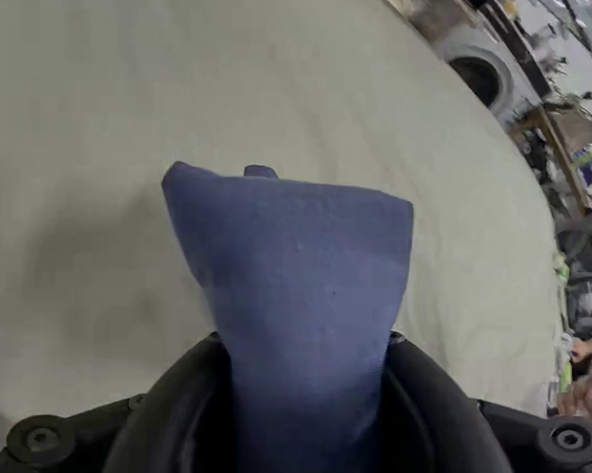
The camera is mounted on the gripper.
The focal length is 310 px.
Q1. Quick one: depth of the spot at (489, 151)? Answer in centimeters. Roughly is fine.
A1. 78 centimetres

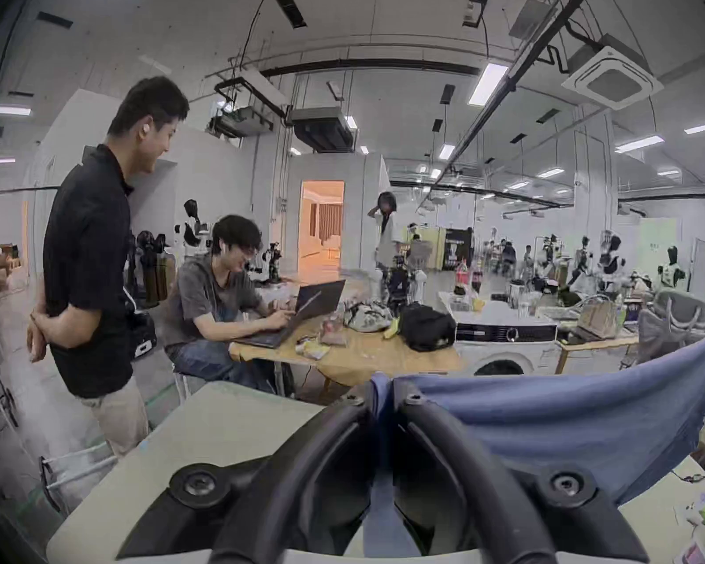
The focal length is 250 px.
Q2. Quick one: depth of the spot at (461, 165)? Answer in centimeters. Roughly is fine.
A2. 713 centimetres

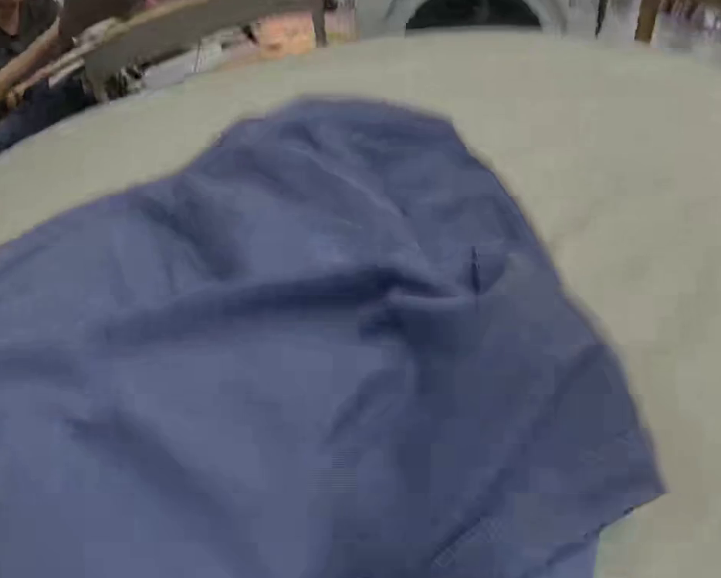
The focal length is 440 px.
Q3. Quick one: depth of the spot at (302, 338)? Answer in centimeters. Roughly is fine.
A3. 21 centimetres

